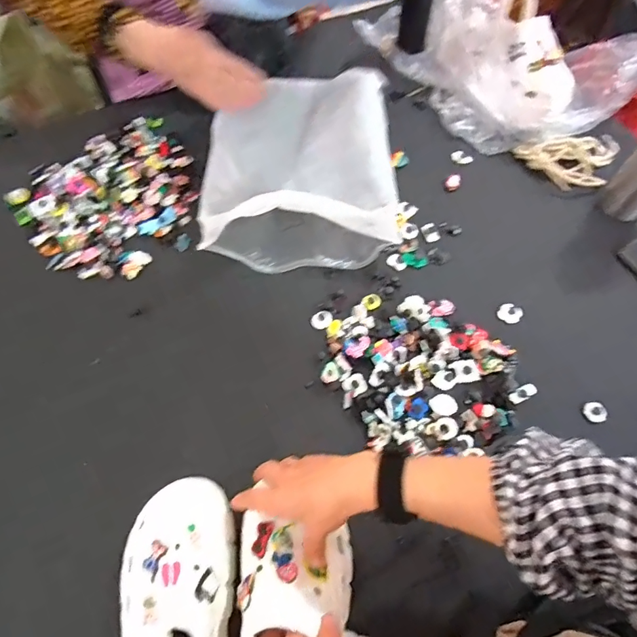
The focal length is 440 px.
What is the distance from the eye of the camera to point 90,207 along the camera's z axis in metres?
0.677

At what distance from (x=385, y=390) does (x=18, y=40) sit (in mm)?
1077

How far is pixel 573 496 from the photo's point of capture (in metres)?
0.275

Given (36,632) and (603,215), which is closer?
(603,215)

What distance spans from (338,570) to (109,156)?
68.5 centimetres

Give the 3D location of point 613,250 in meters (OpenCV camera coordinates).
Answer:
(0.435, -0.101, 0.652)

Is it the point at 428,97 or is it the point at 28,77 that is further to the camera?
the point at 28,77

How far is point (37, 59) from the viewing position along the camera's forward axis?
97.4 centimetres

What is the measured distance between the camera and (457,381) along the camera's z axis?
568mm

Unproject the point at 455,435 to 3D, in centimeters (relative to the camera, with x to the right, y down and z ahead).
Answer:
(16.4, 14.0, 53.0)

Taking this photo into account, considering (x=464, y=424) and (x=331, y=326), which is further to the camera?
(x=331, y=326)

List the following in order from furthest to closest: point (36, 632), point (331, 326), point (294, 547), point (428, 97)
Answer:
point (36, 632) → point (428, 97) → point (331, 326) → point (294, 547)

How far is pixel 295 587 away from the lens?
402 millimetres

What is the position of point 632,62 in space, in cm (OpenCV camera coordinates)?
(47.8, -39.0, 67.3)

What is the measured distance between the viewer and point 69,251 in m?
0.652

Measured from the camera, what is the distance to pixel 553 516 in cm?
26.8

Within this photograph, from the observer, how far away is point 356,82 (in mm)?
675

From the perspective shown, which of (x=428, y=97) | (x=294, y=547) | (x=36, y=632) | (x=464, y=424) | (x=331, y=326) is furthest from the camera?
(x=36, y=632)

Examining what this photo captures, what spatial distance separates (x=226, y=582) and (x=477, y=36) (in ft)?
2.944

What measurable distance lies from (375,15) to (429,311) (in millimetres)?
651

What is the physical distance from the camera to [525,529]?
28.0 cm

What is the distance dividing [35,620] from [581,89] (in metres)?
1.467

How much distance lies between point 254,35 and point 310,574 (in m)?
0.830
